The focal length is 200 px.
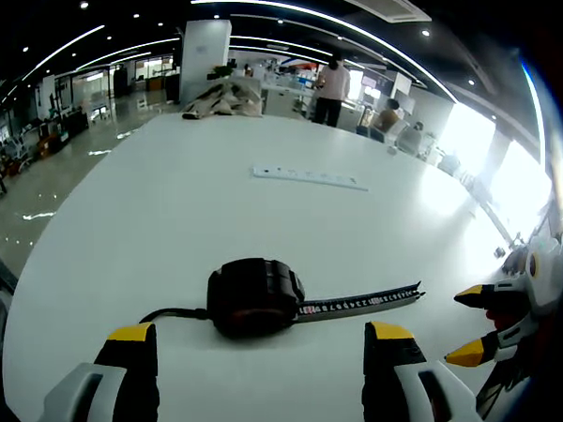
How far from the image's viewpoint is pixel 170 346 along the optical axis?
5.64 inches

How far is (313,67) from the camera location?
453.8 centimetres

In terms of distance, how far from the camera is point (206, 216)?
0.297 m

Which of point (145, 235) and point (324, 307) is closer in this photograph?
point (324, 307)

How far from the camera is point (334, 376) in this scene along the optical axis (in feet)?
0.498

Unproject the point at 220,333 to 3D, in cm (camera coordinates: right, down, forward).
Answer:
(-6.2, 12.6, 17.1)

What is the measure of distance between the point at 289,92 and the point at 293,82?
1.781 metres

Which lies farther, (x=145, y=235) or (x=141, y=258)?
(x=145, y=235)

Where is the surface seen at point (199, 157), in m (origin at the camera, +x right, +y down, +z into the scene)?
(-0.196, -0.134, 0.442)

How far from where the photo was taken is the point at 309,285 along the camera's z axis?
240 mm

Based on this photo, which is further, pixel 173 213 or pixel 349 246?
pixel 349 246

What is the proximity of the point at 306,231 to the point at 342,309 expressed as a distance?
0.141 metres

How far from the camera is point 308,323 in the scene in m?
0.199

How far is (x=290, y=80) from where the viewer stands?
166.02 inches

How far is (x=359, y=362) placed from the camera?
0.546 feet

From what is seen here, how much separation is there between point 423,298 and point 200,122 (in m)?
0.850

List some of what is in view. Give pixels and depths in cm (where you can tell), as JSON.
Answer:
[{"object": "case", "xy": [255, 296], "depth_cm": 13.3}, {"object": "black cord", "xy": [173, 311]}]

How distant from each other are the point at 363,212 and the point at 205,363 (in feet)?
1.264
